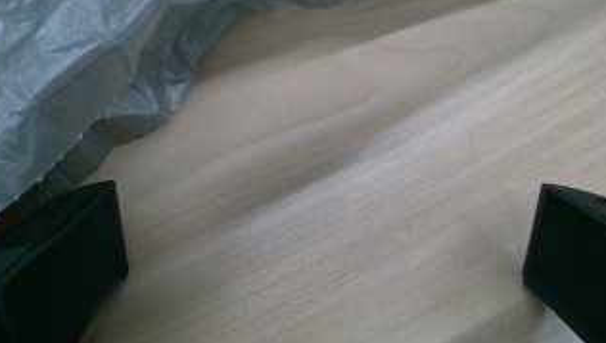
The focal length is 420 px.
How far away does the point at column 484, row 317 sit from the point where this was shot?
(a) 4.8cm
(b) 9.3cm

(b) 9.3cm

I'd like to know the distance between the point at column 484, row 317 and the point at column 305, row 267.
(a) 7.2cm
(b) 4.1cm

(b) 4.1cm

From the point at column 536, row 263, how far is the point at column 137, row 320?
(a) 21.5cm
(b) 8.6cm
(c) 13.6cm

(b) 8.6cm

